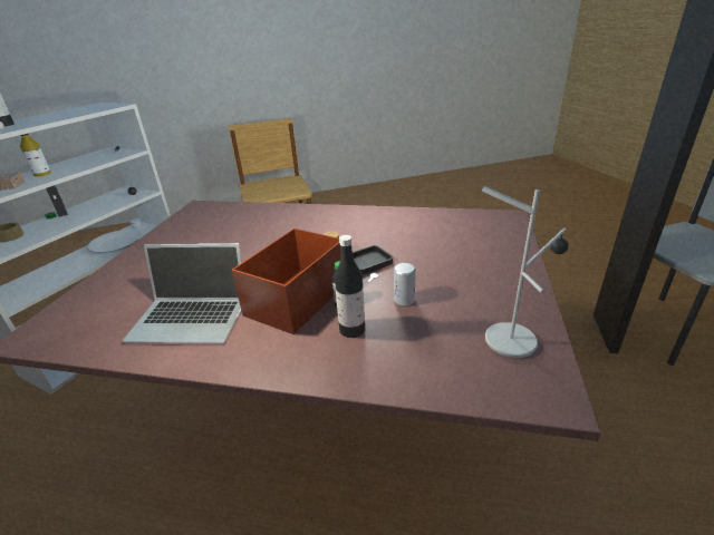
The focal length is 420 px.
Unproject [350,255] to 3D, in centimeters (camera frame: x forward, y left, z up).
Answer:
(108.6, 1.6, 3.0)

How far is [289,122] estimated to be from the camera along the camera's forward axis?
2.794 meters

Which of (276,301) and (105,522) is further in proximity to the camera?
(105,522)

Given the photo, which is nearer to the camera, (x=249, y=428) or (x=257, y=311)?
(x=257, y=311)

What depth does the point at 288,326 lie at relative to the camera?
1212 millimetres

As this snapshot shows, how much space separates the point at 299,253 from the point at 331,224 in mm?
401

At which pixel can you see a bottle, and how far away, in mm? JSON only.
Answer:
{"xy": [349, 292], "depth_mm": 1113}

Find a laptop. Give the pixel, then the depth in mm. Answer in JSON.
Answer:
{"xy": [190, 294], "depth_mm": 1373}

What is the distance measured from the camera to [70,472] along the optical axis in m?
1.590

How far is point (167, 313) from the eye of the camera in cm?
132.0

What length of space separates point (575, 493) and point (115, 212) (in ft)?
7.394

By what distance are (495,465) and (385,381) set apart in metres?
0.773

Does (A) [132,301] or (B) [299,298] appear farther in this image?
(A) [132,301]

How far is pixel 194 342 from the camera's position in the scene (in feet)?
3.933

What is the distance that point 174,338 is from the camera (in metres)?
1.217

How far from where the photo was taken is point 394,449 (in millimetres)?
1597

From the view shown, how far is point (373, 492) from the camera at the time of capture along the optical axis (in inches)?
57.50

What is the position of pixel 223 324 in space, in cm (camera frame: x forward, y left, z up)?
(125.8, 39.9, -17.2)

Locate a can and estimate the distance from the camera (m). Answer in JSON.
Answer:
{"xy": [404, 284], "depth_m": 1.262}

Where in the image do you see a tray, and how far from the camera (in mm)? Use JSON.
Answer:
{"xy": [372, 259], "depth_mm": 1562}

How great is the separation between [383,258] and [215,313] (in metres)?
0.622
